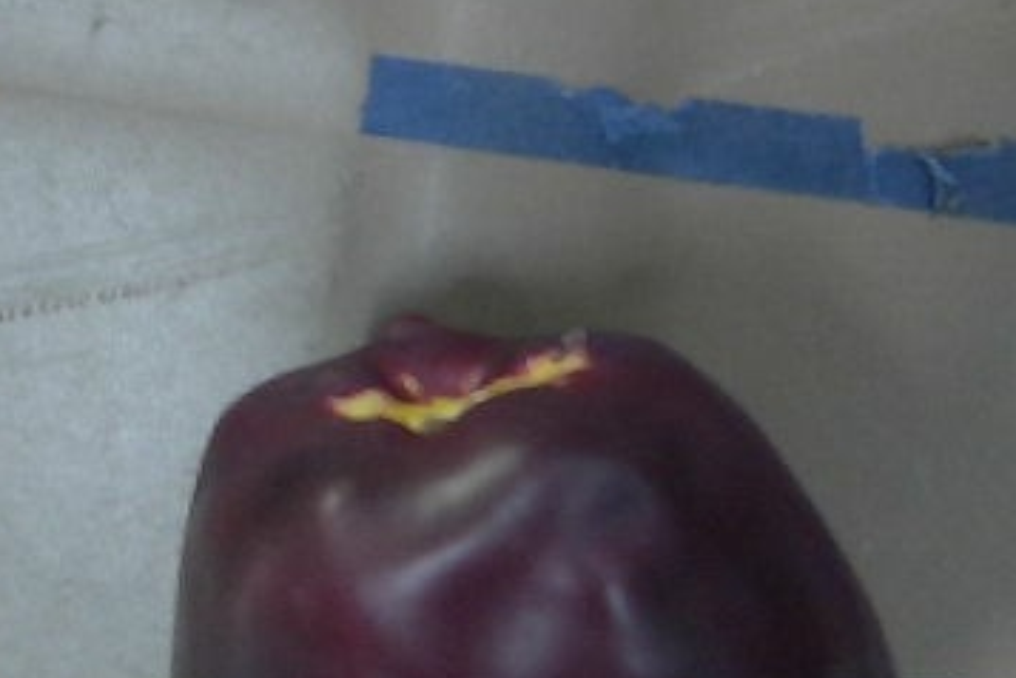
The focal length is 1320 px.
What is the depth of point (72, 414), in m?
0.177
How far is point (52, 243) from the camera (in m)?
0.171
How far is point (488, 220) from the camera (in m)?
0.165
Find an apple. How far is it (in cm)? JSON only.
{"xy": [533, 665], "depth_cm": 12.5}
